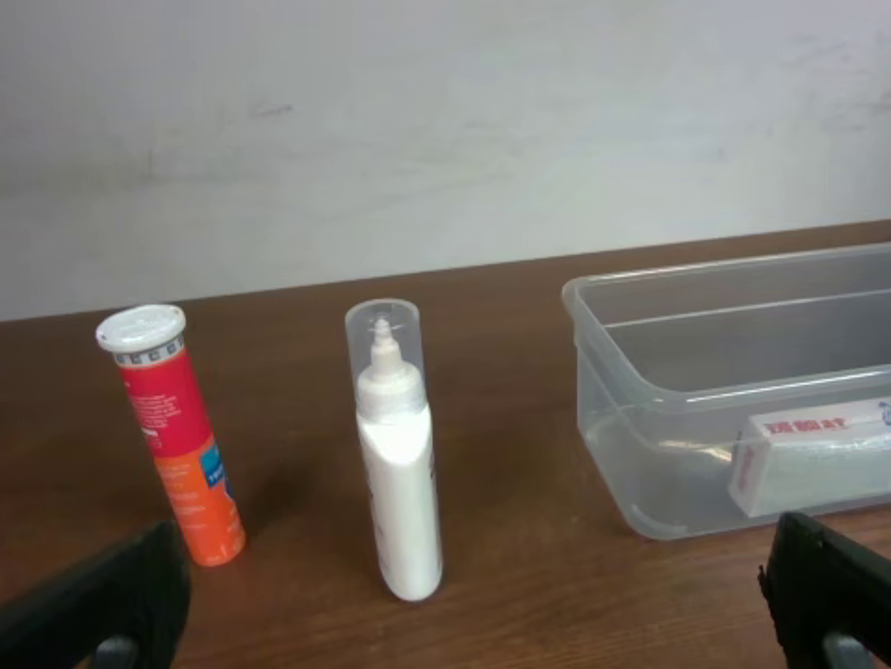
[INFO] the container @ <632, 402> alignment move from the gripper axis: 2.6 inches right, then 2.8 inches down
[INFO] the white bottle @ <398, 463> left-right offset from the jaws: 1.3 inches left
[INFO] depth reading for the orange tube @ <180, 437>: 10.8 inches
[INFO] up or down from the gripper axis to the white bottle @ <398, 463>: down
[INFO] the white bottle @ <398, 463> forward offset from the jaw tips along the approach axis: 4.9 inches
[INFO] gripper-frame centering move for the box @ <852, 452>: 7.3 inches right, then 4.4 inches down
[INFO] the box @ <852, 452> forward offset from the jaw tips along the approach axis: 6.8 inches
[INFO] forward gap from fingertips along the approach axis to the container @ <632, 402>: 6.2 inches
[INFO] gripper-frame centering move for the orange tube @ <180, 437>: 5.4 inches left, then 3.5 inches down
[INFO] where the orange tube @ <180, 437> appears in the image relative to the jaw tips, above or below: above
